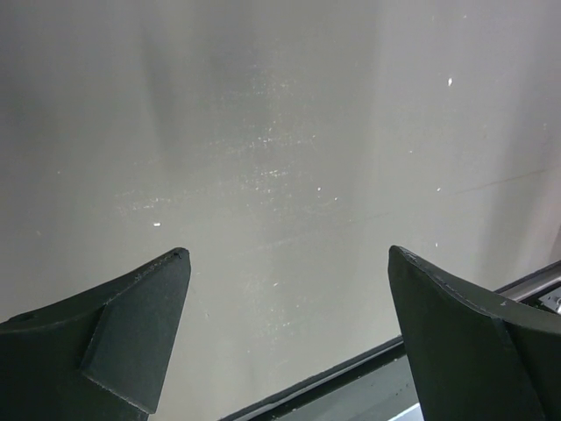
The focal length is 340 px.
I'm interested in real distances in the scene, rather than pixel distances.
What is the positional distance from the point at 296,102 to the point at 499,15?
8.29 inches

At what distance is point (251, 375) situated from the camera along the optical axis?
33.5 centimetres

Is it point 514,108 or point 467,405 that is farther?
point 514,108

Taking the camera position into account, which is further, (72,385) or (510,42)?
(510,42)

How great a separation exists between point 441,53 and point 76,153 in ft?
0.940

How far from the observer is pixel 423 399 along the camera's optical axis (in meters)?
0.110

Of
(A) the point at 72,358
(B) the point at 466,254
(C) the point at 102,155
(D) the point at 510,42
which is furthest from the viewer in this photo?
(B) the point at 466,254

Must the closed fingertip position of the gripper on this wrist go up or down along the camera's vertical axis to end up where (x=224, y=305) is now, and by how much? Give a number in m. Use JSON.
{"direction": "down", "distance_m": 0.060}

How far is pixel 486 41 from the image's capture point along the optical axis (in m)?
0.304

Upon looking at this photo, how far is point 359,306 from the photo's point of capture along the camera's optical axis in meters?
0.369

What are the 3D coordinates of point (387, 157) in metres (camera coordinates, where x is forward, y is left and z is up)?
(0.305, -0.092, 0.048)

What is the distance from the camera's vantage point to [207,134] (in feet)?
0.743

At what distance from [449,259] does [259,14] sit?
344 mm

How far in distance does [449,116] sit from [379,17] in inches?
4.79

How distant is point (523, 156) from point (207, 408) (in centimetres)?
44.3

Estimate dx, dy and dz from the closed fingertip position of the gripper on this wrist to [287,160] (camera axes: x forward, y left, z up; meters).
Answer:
(0.112, -0.001, 0.058)

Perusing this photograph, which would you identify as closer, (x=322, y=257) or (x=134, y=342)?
(x=134, y=342)

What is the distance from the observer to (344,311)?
14.22 inches

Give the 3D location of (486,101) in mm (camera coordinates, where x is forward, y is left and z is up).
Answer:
(334, -198, 108)

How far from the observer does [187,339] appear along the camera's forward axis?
28.4 centimetres

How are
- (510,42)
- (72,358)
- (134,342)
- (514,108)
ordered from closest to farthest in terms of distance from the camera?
(72,358)
(134,342)
(510,42)
(514,108)

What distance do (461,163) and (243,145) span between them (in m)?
0.241

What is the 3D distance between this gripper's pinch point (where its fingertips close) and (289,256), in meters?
0.151

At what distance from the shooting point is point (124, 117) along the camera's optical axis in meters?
0.201

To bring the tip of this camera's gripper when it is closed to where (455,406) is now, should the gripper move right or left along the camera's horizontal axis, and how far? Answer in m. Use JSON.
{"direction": "right", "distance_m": 0.044}

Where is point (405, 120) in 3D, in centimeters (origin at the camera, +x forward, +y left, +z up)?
(29.7, -10.5, 7.9)

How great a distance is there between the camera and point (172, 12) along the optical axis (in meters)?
0.191
